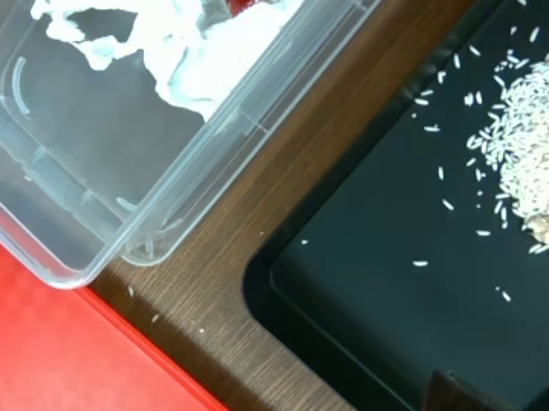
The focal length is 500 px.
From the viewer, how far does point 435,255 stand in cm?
28.9

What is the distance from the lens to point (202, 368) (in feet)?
1.019

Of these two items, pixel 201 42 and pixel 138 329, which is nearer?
pixel 201 42

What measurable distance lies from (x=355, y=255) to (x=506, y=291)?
0.255 ft

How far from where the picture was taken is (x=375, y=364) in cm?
29.6

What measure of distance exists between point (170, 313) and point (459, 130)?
198 mm

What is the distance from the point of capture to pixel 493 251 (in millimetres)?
285

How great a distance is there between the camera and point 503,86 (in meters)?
0.280

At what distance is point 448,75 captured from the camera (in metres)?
0.283

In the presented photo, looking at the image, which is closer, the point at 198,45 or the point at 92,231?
the point at 198,45

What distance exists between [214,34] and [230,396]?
0.218 metres

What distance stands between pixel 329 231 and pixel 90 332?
171 millimetres

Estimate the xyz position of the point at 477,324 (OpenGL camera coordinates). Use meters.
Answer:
(0.107, -0.064, -0.288)

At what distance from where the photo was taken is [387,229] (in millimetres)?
291

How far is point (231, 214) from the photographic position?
304 mm

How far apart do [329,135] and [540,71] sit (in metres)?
0.106

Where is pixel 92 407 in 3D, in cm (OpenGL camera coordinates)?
(-12.4, -13.9, -32.2)

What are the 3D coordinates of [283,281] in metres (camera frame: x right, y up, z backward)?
(0.004, -0.045, -0.300)

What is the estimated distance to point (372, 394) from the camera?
0.286 m

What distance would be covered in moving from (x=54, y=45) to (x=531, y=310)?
321 mm

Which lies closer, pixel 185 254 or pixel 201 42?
pixel 201 42
